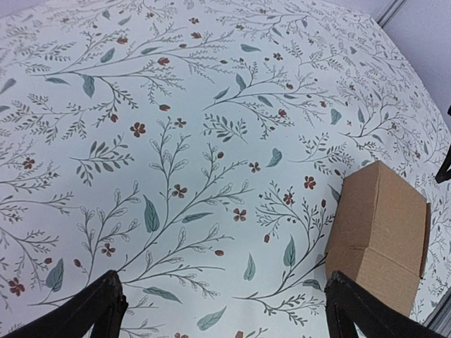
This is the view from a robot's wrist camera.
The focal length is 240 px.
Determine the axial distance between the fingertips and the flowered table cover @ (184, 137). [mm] Something like 174 millimeters.
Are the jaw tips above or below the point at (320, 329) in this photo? The jaw tips appear above the point at (320, 329) in the photo.
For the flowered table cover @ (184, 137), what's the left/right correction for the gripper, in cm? It comes to 4.2 centimeters to the left.
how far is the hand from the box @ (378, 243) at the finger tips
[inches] Looks like 6.7 inches.
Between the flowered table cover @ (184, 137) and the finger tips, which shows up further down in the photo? In the photo, the finger tips appear further down.
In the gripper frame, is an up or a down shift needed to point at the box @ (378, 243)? It's down.
